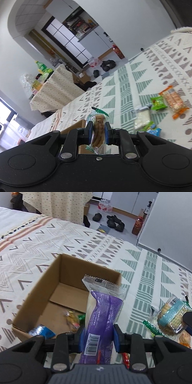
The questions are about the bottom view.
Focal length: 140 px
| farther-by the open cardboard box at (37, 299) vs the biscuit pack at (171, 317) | 7.5 cm. |
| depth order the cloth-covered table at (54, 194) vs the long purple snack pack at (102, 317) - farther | The cloth-covered table. |
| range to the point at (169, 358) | 5.8 cm. |
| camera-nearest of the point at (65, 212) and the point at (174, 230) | The point at (65, 212). |
